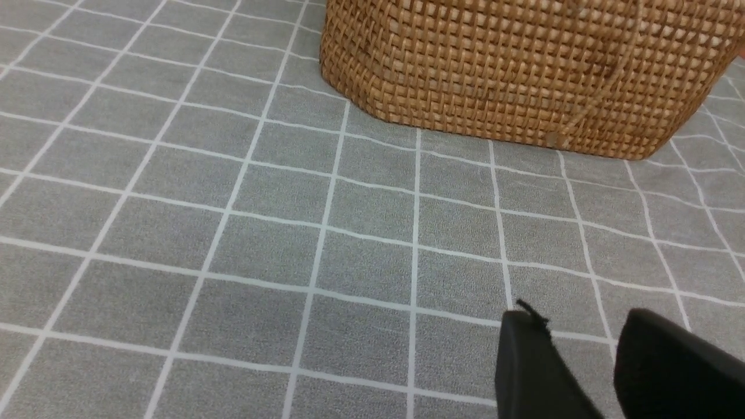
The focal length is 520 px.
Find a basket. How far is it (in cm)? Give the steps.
Location: (523, 70)
Edges: (325, 80), (717, 80)
Size in the image = 717 − 325 = 392 px
True size ≈ 24.3 cm
Distance = focal length × true size / size in the image = 520 × 24.3 / 392 = 32.2 cm
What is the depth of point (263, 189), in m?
0.273
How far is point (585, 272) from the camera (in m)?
0.279
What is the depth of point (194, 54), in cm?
34.2
